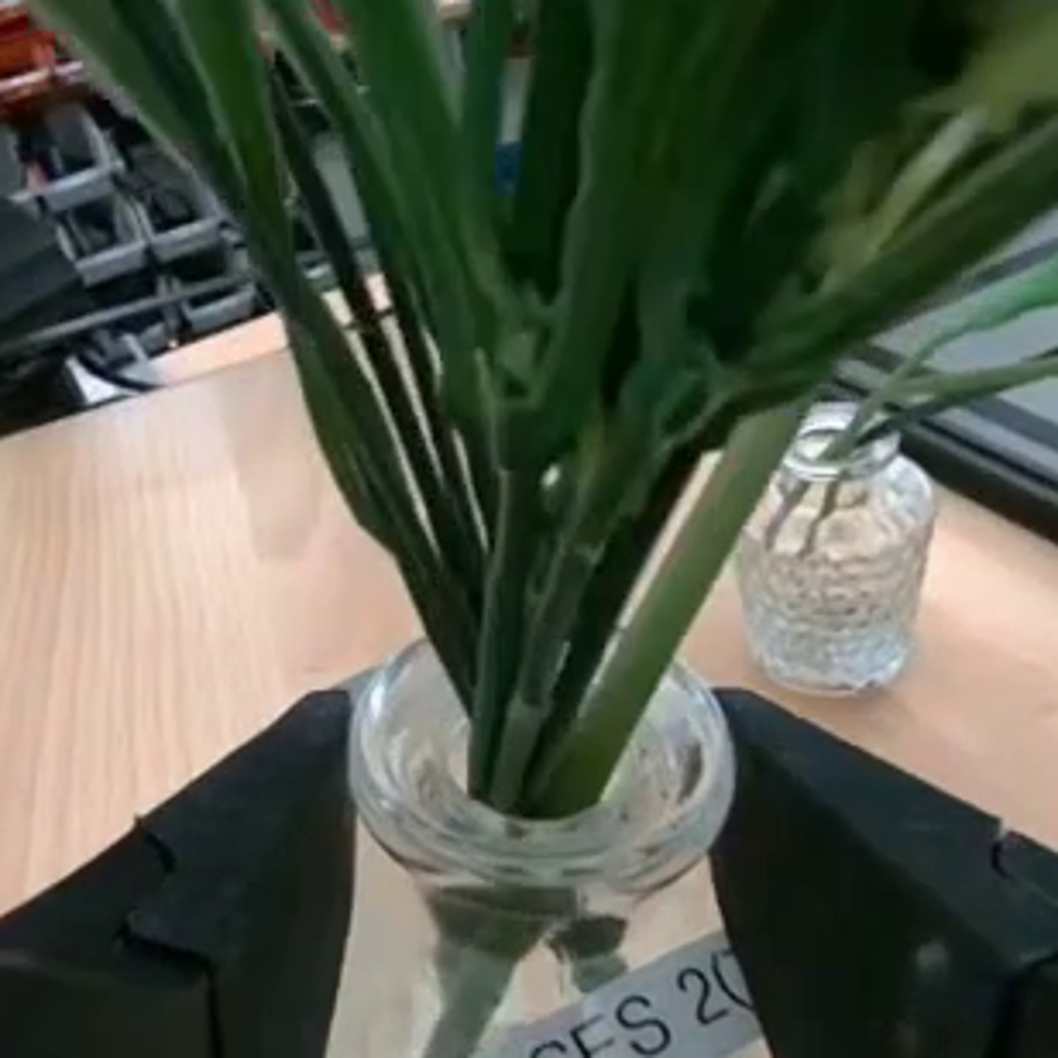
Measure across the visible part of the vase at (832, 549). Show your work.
Real span ~ 8.4 cm
Edges: (808, 692), (849, 452)
Span in pixels = sqrt((849 - 808)**2 + (692 - 452)**2) = 243 px
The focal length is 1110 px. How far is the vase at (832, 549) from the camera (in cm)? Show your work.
Distance from the camera = focal length * real span / span in pixels = 1110 * 8.4 / 243 = 38.4 cm
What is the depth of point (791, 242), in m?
0.066
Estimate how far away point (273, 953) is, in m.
0.070
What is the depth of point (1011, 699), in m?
0.364
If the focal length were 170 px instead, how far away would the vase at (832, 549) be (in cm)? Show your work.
Distance from the camera = focal length * real span / span in pixels = 170 * 8.4 / 243 = 5.9 cm
